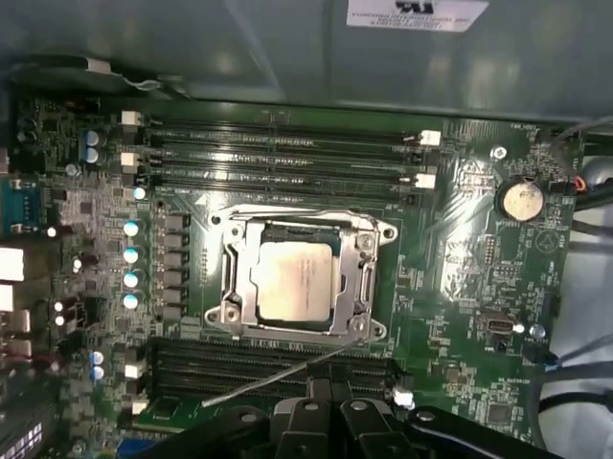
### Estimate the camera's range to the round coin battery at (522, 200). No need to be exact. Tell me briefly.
It's roughly 197 mm from the lens.

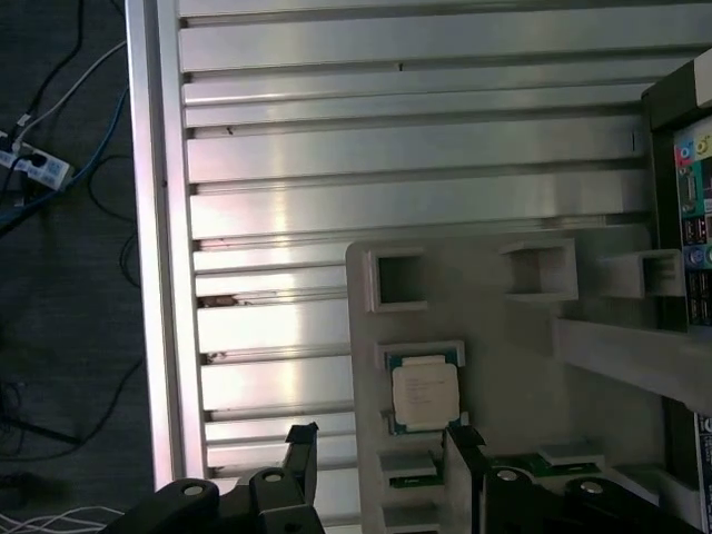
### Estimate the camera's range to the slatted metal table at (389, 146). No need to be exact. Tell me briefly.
It's roughly 311 mm from the lens.

